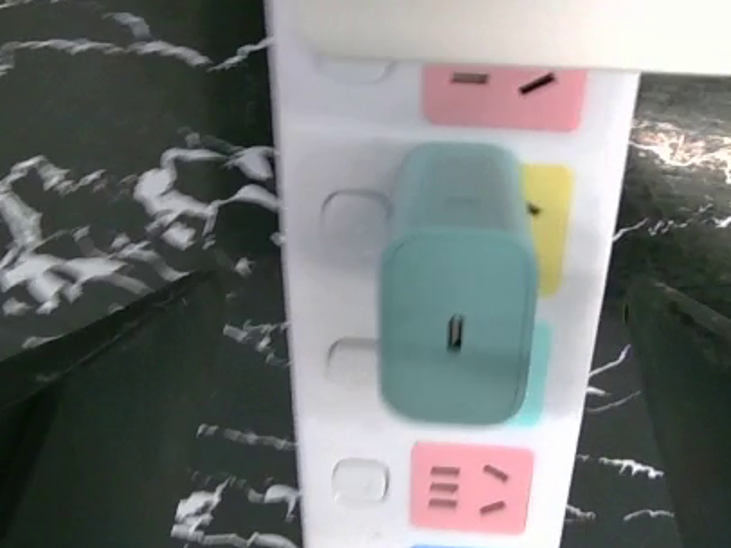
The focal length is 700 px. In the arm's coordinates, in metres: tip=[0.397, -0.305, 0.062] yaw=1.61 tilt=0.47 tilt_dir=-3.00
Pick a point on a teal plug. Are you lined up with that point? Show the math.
Teal plug: at (458, 271)
Where the gripper would land: (425, 297)
Error right in the image ≈ 0.007 m
Error up in the image ≈ 0.020 m
Image right, in the arm's axes = (cos(yaw), sin(yaw)) = (cos(1.61), sin(1.61)) = (-0.039, 0.999)
Image up, in the arm's axes = (-sin(yaw), cos(yaw)) = (-0.999, -0.039)
Move = error right * image right + error up * image up = 0.007 * (-0.039, 0.999) + 0.020 * (-0.999, -0.039) = (-0.020, 0.006) m
Goal = tip + move = (0.397, -0.305) + (-0.020, 0.006) = (0.377, -0.299) m
Length of the move = sqrt((-0.020)^2 + 0.006^2) = 0.021 m
Lined up (within 0.02 m)? 0.021 >= 0.02, so no
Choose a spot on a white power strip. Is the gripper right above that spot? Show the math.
White power strip: at (434, 520)
Where the gripper would land: (425, 297)
Error right in the image ≈ 0.002 m
Error up in the image ≈ -0.088 m
Image right, in the arm's axes = (cos(yaw), sin(yaw)) = (cos(1.61), sin(1.61)) = (-0.039, 0.999)
Image up, in the arm's axes = (-sin(yaw), cos(yaw)) = (-0.999, -0.039)
Move = error right * image right + error up * image up = 0.002 * (-0.039, 0.999) + (-0.088) * (-0.999, -0.039) = (0.088, 0.005) m
Goal = tip + move = (0.397, -0.305) + (0.088, 0.005) = (0.485, -0.300) m
Length of the move = sqrt(0.088^2 + 0.005^2) = 0.088 m
Lined up (within 0.02 m)? 0.088 >= 0.02, so no
